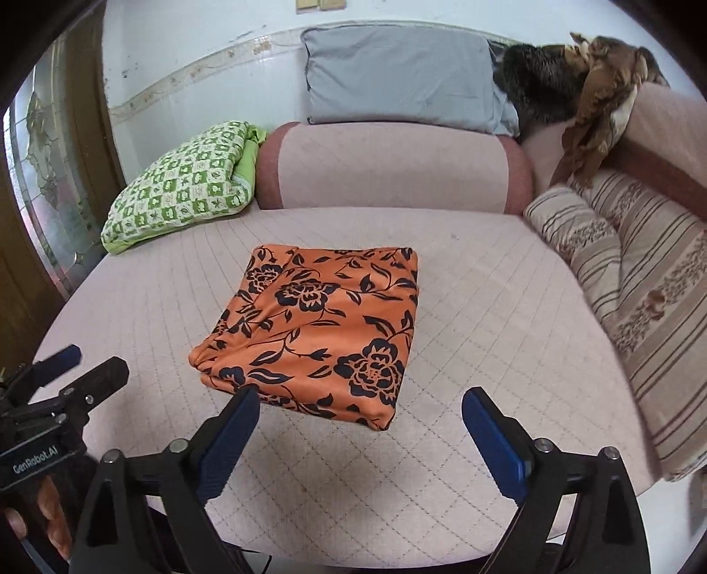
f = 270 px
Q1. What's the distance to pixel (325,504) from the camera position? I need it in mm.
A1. 191 mm

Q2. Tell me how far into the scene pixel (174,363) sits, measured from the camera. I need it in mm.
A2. 302 mm

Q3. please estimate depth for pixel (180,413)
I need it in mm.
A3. 249 mm

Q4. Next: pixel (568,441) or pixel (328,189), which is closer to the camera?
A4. pixel (568,441)

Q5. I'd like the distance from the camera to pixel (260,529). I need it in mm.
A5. 169 mm

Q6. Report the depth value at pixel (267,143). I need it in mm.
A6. 663 mm

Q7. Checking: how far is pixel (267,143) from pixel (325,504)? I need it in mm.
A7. 843 mm

